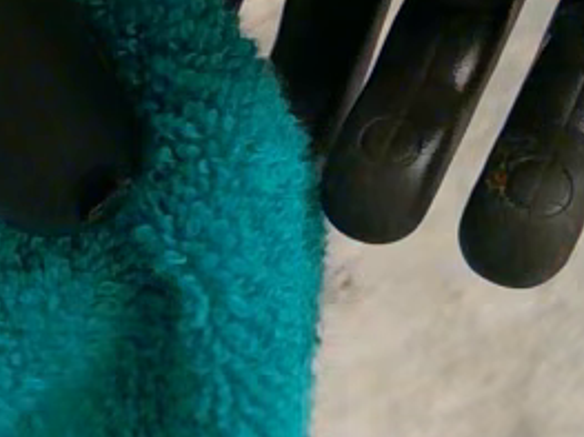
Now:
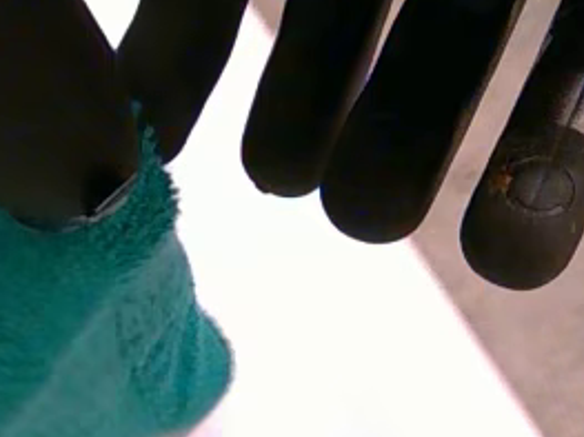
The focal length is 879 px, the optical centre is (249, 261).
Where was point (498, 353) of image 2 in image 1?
out of view
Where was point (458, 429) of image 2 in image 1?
out of view
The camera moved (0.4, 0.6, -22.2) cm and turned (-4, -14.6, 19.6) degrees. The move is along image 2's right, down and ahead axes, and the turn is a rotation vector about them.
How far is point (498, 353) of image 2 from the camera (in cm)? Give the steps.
Match in image 1: out of view, so can't triangulate
Estimated depth ≈ 75.5 cm
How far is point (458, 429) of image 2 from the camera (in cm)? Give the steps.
Match in image 1: out of view, so can't triangulate
Estimated depth ≈ 65.2 cm
